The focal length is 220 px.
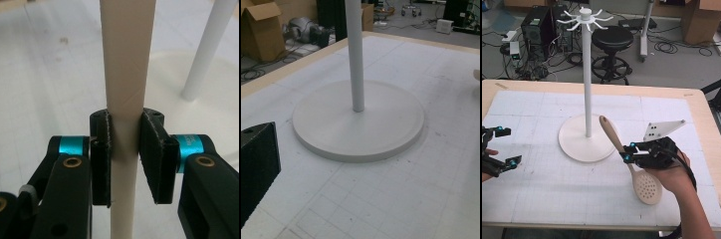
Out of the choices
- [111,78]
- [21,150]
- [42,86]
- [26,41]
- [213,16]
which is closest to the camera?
[111,78]

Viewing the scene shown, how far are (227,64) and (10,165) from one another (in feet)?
1.113

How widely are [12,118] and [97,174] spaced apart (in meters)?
0.259

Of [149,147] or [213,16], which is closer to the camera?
[149,147]

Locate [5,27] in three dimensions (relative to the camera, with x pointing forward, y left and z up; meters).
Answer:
(0.428, 0.236, 0.191)

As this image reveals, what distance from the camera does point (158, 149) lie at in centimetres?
7.4

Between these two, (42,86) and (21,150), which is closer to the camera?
(21,150)

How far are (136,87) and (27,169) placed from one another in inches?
8.29

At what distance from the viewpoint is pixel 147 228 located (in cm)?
21.4

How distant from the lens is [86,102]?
1.012ft

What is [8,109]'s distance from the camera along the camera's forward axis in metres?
0.298

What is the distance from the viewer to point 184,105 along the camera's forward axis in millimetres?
294

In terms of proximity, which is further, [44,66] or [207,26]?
[44,66]

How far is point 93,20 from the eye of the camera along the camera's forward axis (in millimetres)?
441

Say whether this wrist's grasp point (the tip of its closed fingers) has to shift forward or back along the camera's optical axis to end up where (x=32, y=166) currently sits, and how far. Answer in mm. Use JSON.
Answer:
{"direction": "forward", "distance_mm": 134}

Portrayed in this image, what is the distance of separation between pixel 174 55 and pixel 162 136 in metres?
0.311

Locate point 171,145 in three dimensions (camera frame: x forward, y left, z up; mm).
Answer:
(71, -17, -8)

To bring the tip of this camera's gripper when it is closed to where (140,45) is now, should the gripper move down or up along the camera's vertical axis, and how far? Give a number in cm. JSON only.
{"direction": "up", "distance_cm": 3.2}

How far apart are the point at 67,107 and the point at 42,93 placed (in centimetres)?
5.0

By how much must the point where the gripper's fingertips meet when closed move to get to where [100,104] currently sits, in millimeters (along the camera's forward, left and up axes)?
(193, 28, 28)

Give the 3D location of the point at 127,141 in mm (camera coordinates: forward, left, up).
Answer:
(96, -3, -10)

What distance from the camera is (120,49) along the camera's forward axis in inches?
2.97

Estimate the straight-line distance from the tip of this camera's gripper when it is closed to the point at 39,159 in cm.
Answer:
17.5

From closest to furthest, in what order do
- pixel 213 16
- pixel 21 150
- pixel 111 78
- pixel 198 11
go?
1. pixel 111 78
2. pixel 213 16
3. pixel 21 150
4. pixel 198 11

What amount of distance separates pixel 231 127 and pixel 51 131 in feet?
0.737

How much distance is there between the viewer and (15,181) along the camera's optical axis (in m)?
0.237

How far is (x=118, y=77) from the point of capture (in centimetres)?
8.1
